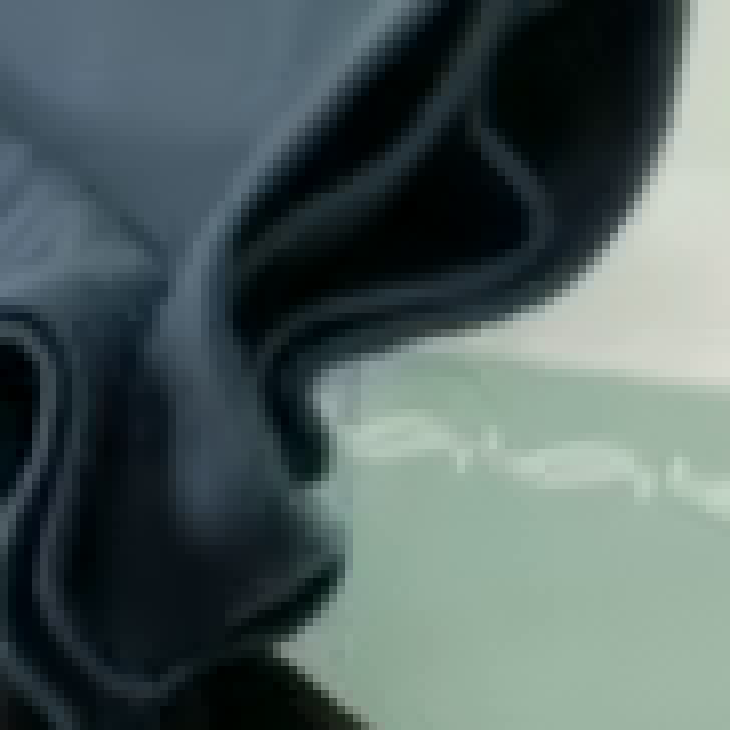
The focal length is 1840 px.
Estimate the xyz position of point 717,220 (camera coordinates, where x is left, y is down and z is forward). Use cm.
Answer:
(-6.3, -2.6, 34.2)

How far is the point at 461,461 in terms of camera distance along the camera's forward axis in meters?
0.367

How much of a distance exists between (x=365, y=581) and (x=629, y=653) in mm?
54

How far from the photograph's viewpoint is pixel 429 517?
37.2cm

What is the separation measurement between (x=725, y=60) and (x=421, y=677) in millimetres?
135

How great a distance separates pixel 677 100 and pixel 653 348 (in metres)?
0.046

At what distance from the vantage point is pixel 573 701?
0.366m

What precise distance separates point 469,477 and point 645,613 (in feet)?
0.135

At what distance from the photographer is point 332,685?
383 millimetres

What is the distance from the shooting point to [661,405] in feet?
1.154

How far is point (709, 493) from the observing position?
351 millimetres

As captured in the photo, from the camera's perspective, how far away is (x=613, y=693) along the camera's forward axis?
1.190ft

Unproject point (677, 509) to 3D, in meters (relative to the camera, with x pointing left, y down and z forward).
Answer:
(-0.057, 0.027, 0.354)

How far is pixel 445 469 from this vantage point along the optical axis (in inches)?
14.51

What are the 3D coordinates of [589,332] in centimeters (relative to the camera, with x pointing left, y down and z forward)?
(-4.2, -0.6, 35.4)

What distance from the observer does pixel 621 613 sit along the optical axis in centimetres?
36.0

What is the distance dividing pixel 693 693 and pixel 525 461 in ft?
0.172
